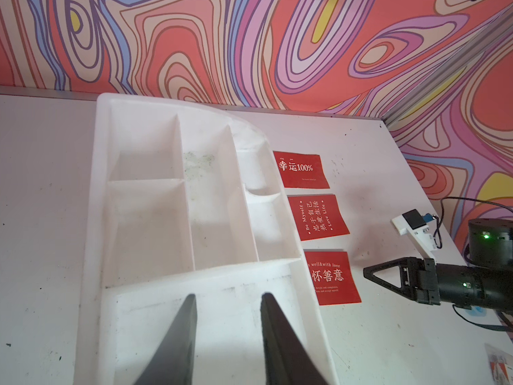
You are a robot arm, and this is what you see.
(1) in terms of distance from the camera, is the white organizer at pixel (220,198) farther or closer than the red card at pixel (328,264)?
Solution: closer
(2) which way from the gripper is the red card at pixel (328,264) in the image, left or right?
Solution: right
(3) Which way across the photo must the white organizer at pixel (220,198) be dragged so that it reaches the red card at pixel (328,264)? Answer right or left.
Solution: right
